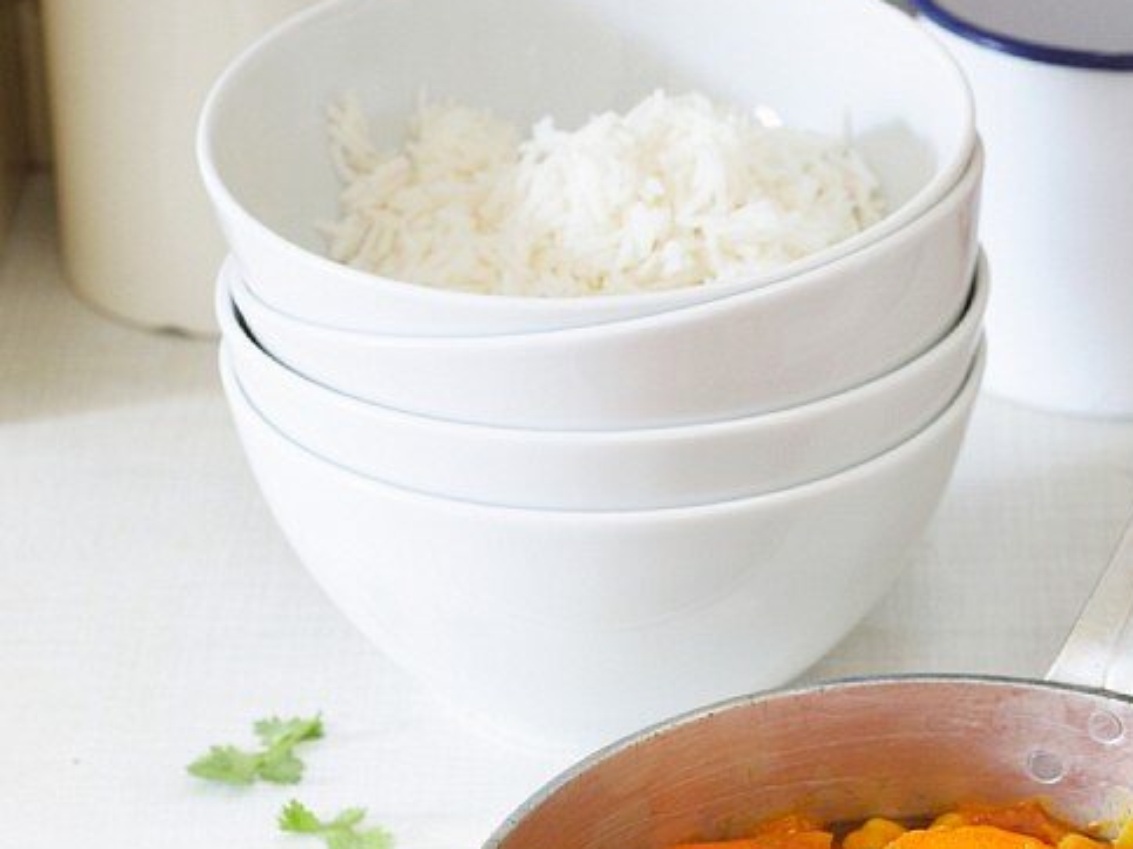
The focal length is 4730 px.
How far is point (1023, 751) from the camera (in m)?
0.929
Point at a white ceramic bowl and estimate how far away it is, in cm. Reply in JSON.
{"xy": [568, 78], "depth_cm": 106.2}
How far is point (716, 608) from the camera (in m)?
0.968
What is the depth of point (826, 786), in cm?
93.1
